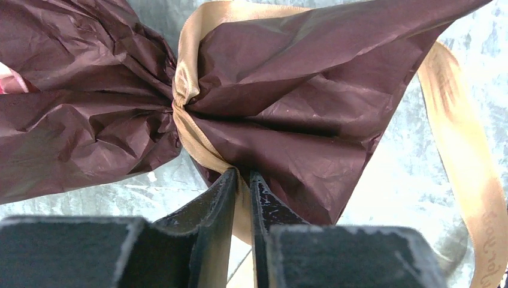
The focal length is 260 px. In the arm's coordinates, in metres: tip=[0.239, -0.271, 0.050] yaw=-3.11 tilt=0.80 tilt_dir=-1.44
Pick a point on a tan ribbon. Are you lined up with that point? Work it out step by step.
Tan ribbon: at (186, 90)
Going straight down, the gripper lands at: (242, 175)
Error right in the image ≈ -0.029 m
Error up in the image ≈ 0.047 m
Image right, in the arm's axes = (cos(yaw), sin(yaw)) = (cos(-3.11), sin(-3.11)) = (-1.000, -0.032)
Image up, in the arm's axes = (-sin(yaw), cos(yaw)) = (0.032, -1.000)
Move = error right * image right + error up * image up = -0.029 * (-1.000, -0.032) + 0.047 * (0.032, -1.000) = (0.031, -0.046) m
New position = tip + move = (0.239, -0.271) + (0.031, -0.046) = (0.270, -0.317) m
Length of the move = sqrt(0.031^2 + (-0.046)^2) = 0.055 m
Lined up (within 0.02 m)? 0.055 >= 0.02, so no
